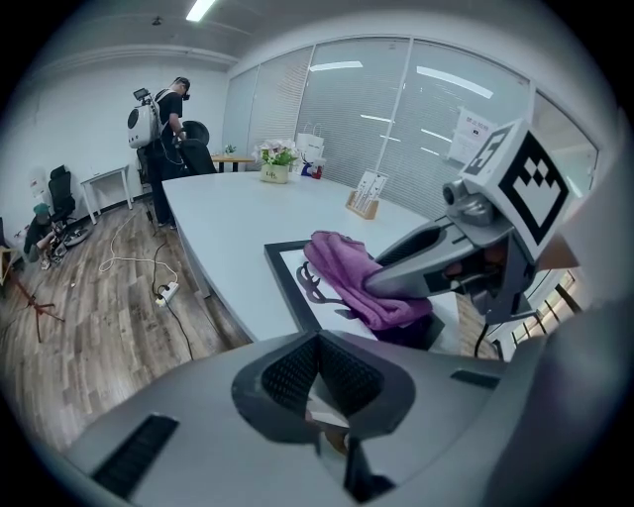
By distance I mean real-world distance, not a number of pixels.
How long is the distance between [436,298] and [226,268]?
0.994ft

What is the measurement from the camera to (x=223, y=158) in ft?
4.865

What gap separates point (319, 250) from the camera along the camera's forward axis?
0.167 meters

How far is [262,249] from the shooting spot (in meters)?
0.208

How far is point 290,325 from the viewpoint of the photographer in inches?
4.93

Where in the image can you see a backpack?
(144, 126)

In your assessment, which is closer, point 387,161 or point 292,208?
point 292,208

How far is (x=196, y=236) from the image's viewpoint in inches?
7.83

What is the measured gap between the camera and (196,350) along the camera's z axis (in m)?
0.597

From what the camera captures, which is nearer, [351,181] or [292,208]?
[292,208]

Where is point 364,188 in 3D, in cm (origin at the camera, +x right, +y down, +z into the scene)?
(15.1, -21.4, 44.5)

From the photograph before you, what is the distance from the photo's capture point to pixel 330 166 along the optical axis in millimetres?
1484

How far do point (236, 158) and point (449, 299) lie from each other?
2330mm

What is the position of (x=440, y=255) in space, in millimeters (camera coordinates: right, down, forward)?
(90, 1, 91)

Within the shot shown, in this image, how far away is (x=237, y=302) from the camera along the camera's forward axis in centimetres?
13.1

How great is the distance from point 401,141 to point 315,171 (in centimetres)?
86.1

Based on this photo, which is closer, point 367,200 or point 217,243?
point 217,243

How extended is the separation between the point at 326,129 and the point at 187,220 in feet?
5.738
